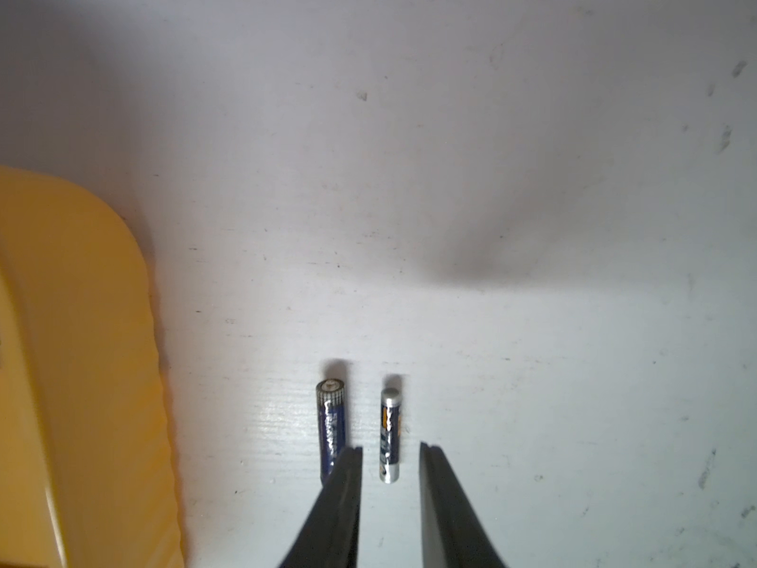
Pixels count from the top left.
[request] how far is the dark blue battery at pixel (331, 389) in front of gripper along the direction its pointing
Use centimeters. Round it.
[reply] I'd say 4 centimeters.
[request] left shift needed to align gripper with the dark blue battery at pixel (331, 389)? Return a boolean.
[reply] True
